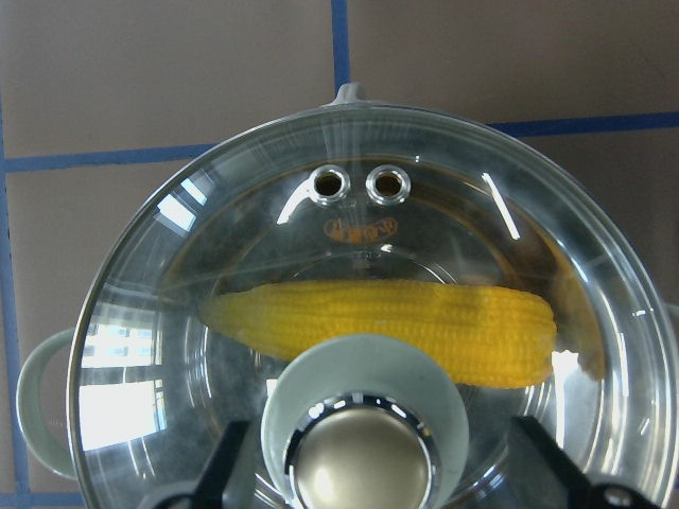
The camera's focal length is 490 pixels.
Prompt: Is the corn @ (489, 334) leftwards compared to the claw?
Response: No.

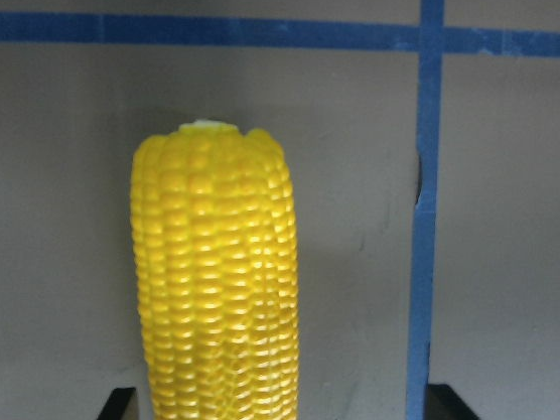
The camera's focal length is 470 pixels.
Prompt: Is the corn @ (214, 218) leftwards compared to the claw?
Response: Yes.

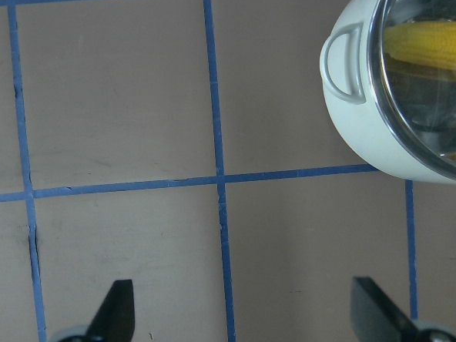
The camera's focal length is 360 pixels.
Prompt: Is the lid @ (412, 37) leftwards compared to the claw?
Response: No.

